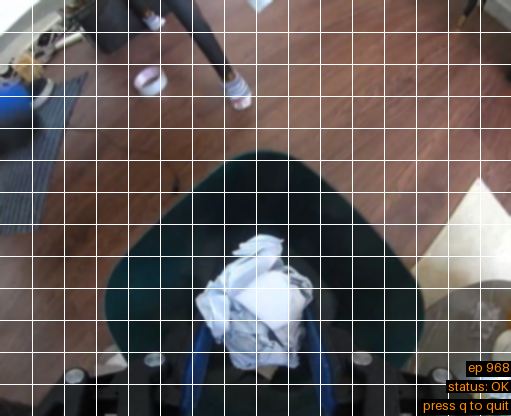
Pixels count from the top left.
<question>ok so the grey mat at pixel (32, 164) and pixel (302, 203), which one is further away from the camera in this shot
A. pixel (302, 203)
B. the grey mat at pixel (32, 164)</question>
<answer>B</answer>
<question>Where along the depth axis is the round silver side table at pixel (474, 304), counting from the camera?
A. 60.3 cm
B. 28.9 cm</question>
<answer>B</answer>
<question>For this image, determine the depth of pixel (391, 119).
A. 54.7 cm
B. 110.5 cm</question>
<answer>A</answer>
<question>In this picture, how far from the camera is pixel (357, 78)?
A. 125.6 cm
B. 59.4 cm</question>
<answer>B</answer>
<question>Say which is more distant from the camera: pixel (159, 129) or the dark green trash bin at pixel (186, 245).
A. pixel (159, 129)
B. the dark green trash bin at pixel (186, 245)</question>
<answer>A</answer>
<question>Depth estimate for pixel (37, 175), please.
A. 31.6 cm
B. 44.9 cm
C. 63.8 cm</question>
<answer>C</answer>
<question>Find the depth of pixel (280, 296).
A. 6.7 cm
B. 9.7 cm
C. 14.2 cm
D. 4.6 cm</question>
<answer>B</answer>
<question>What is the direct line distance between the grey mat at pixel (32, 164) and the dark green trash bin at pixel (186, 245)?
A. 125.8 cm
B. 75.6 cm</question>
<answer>B</answer>
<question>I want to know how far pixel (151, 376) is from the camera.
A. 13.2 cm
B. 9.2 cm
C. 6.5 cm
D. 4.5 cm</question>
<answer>C</answer>
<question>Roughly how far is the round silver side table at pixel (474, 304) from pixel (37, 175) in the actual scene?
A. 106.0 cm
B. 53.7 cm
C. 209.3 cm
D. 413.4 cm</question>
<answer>A</answer>
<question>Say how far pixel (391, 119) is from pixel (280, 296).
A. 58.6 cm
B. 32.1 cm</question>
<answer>A</answer>
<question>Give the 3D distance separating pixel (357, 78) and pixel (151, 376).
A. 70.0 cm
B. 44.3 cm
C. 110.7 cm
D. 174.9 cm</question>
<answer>A</answer>
